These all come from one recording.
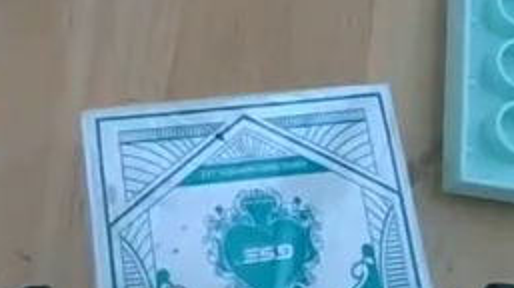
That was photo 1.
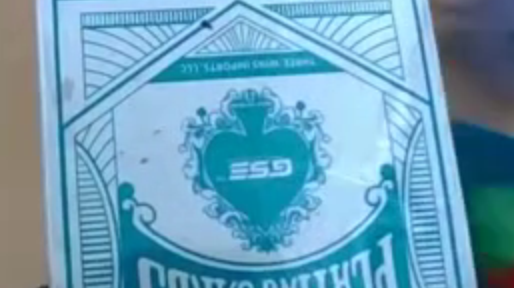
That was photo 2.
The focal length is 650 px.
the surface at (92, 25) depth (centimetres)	10.2
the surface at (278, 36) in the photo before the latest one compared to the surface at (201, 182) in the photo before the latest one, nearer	surface at (201, 182) in the photo before the latest one
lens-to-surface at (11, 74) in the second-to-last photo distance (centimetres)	14.8
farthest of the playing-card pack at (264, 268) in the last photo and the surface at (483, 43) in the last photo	surface at (483, 43) in the last photo
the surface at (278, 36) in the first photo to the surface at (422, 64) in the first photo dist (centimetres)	3.7
